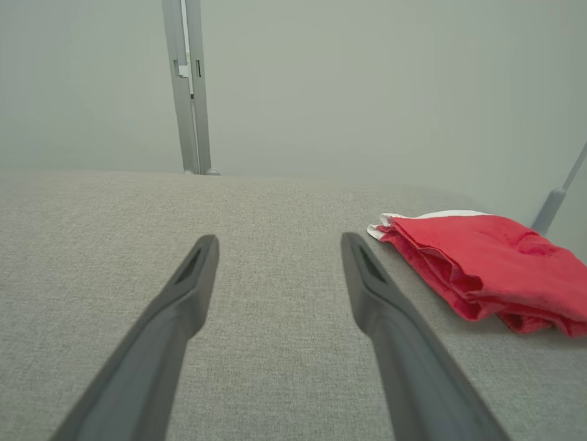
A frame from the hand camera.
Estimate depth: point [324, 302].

26.0 cm

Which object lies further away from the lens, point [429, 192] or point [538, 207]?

point [538, 207]

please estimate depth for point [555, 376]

22.8 cm

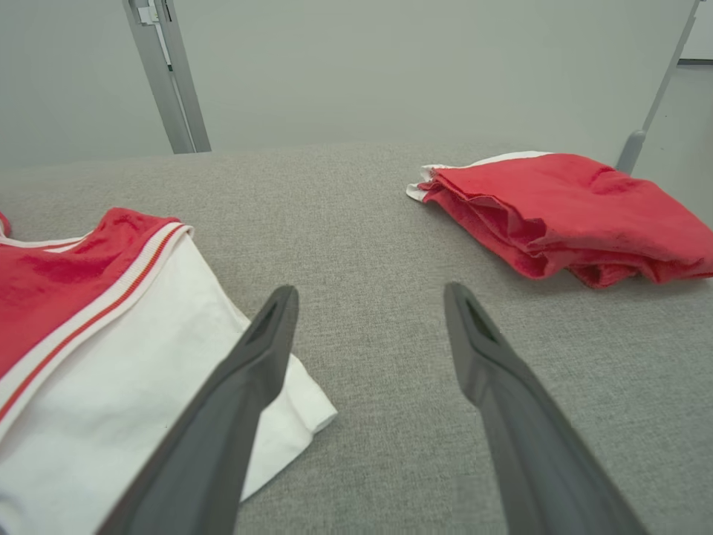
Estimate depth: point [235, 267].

24.3 cm

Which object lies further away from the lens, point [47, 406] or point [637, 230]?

point [637, 230]

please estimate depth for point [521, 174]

27.2 cm

